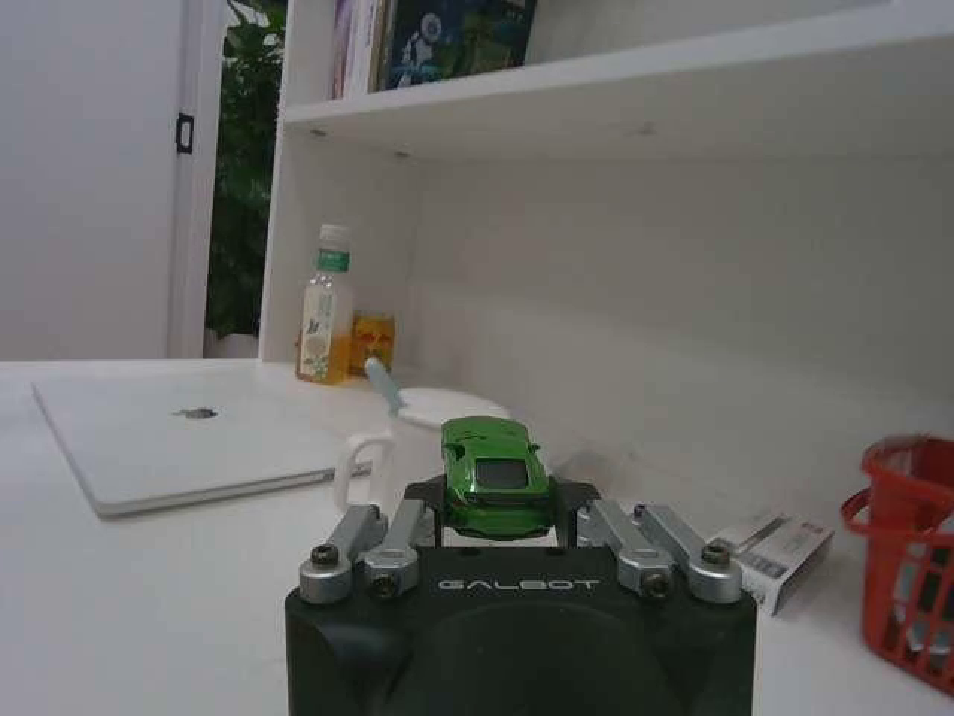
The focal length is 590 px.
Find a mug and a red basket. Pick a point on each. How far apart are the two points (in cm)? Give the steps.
Mug: at (412, 458), depth ≈ 36.9 cm
Red basket: at (910, 498), depth ≈ 32.2 cm
Offset in the image plane ≈ 28.2 cm
Depth offset = 36.9 − 32.2 = 4.7 cm
Total distance = √(offset in the image plane² + depth offset²) = √(28.2² + 4.7²) = 28.6 cm
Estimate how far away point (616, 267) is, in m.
0.671
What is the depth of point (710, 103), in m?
0.406
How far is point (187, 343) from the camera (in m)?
2.080
